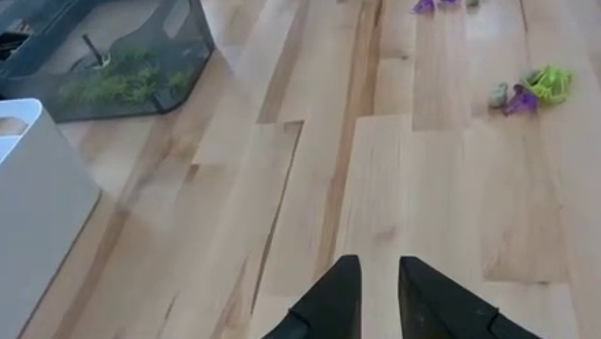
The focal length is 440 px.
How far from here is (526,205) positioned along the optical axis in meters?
0.255

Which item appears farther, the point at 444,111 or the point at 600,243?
the point at 444,111

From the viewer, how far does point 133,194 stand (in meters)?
0.360

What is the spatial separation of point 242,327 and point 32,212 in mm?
164

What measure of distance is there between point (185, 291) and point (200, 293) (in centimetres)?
1.0

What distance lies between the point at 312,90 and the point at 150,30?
5.53 inches

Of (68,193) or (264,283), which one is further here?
(68,193)

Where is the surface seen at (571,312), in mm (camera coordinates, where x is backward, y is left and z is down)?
(-207, -137, 72)

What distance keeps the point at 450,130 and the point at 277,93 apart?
15.8 centimetres

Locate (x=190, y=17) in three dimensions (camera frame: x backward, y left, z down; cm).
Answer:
(-43.8, 10.3, -14.3)

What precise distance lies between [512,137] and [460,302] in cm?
25.2

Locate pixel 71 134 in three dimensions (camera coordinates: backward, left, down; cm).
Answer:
(-44.4, 21.7, -3.2)

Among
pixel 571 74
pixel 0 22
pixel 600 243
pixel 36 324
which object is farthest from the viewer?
pixel 0 22

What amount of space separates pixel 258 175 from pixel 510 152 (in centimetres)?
17.9

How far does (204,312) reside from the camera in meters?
0.268

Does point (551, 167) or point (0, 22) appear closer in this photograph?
point (551, 167)

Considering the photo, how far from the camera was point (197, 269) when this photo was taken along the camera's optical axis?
291 mm

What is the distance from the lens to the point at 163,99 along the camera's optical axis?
41.5 cm

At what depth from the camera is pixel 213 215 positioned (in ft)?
1.053

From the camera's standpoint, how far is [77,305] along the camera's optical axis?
11.75 inches

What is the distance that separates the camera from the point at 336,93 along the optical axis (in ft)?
1.239

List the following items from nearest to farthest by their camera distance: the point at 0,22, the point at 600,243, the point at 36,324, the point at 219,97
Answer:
the point at 600,243
the point at 36,324
the point at 219,97
the point at 0,22

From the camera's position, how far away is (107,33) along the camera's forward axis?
0.551 metres
